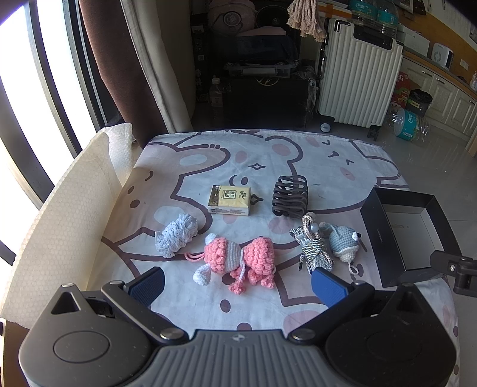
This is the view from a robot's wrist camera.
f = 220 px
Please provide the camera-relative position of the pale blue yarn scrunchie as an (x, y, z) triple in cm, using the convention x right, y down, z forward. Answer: [-9.7, 2.6, 34.3]
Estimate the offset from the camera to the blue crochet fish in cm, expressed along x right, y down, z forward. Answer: [16.8, 3.9, 32.7]
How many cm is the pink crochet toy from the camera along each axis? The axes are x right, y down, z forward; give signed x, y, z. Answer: [0.0, 6.0, 31.9]
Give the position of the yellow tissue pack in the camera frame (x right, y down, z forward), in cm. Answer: [-1.5, -3.2, 39.7]
